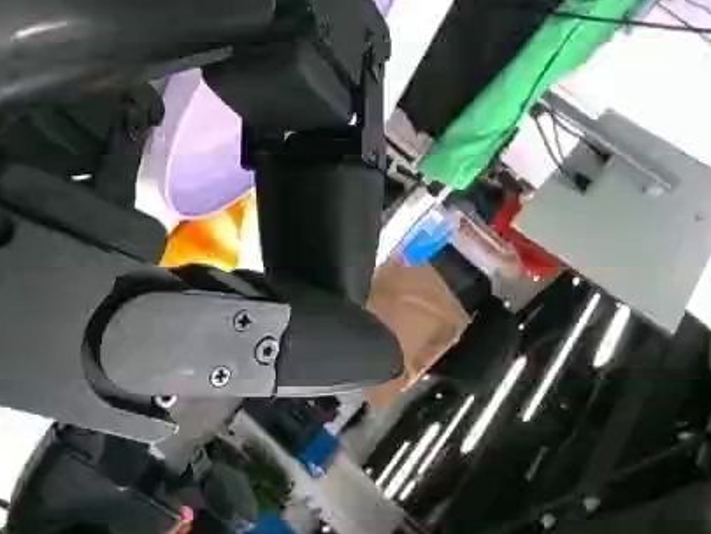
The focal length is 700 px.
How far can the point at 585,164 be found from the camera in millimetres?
1559

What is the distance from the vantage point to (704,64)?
2082mm

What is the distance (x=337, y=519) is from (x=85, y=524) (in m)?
6.65

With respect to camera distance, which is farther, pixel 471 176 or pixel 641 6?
pixel 641 6

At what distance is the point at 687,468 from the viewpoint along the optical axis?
178.37 inches

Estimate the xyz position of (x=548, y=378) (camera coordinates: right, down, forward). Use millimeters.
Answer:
(1615, 935, 6112)

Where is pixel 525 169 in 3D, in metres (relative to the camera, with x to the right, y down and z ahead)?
(0.598, -0.349, 2.499)

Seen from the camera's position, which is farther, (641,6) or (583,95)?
(583,95)

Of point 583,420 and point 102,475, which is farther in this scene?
point 583,420

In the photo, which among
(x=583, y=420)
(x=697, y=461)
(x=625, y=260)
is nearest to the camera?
(x=625, y=260)

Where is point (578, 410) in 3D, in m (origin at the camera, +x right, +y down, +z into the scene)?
(1.790, 1.153, 5.895)

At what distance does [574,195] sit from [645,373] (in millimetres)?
4076

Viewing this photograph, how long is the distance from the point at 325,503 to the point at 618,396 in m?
2.84

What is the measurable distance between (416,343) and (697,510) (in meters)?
3.08

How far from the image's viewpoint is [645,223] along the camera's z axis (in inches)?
57.60

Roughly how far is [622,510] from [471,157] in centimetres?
420.8

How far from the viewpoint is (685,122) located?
7.244 feet

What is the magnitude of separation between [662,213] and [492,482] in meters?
5.09

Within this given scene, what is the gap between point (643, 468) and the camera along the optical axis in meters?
4.63

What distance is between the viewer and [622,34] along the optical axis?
210.7 cm

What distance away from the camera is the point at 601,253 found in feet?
4.59

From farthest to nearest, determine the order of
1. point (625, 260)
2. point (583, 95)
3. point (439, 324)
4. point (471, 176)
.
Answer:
1. point (583, 95)
2. point (439, 324)
3. point (625, 260)
4. point (471, 176)

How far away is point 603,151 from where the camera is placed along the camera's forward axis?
157.7cm
